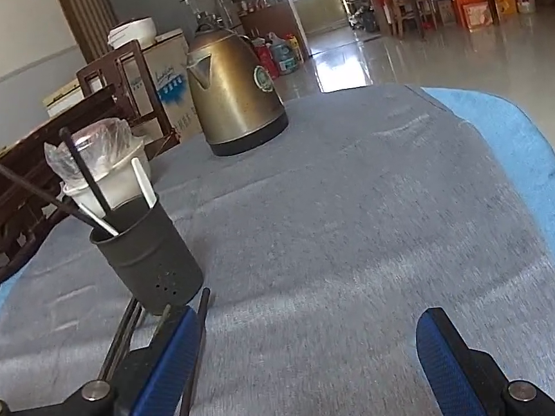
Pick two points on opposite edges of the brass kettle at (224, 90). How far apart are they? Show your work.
Physical size ≈ 13.8 cm
Endpoints: (194, 102), (269, 74)
Apparent size = √((269 - 194)² + (102 - 74)²) = 80 px
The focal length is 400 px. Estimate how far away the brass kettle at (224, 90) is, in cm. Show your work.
Depth = focal length × physical size / apparent size = 400 × 13.8 / 80 = 69.0 cm
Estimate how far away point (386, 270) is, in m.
0.315
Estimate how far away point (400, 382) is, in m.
0.225
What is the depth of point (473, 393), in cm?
7.4
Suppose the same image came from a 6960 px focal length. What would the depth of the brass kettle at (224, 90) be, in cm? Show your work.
Depth = focal length × physical size / apparent size = 6960 × 13.8 / 80 = 1200.6 cm
